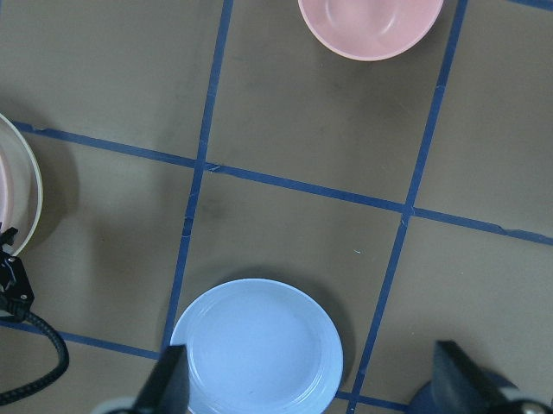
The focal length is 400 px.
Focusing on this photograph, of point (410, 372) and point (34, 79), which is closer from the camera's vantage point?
point (34, 79)

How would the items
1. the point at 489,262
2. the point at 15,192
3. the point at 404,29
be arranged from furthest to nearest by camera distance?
1. the point at 489,262
2. the point at 15,192
3. the point at 404,29

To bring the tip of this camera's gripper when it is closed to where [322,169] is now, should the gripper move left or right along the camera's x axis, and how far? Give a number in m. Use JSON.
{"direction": "right", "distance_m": 0.038}

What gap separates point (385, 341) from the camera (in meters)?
0.476

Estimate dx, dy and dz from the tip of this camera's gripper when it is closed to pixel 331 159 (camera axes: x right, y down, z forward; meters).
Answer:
(0.047, -0.111, 0.284)

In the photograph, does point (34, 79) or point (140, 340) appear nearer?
point (34, 79)

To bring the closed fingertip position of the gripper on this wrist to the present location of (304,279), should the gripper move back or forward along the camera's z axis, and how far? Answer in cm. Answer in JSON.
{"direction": "forward", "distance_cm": 30.7}

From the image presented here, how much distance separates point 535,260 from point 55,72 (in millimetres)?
575

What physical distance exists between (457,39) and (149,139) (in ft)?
1.137

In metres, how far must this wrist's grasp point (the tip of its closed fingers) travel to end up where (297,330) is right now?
0.327

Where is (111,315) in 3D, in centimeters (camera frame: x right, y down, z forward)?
(-19.9, 13.0, 48.1)

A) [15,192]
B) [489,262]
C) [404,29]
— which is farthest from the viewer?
[489,262]

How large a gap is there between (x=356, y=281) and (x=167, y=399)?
14.54 inches

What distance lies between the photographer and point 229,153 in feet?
1.465

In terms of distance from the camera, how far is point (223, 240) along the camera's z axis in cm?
46.3

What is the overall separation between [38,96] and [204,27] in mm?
199

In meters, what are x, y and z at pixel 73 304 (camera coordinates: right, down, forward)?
(-0.246, 0.117, 0.480)

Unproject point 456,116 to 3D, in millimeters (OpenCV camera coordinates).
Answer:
(192, -97, 433)

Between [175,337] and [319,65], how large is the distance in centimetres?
34.5

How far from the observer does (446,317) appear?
469 millimetres

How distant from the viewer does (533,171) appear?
1.443 feet

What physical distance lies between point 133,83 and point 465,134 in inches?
14.36

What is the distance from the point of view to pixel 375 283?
0.465m

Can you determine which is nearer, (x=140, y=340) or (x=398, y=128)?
(x=398, y=128)

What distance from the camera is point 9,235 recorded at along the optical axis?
1.274 feet

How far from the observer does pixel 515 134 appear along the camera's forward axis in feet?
1.425

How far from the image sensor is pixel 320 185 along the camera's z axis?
449 mm
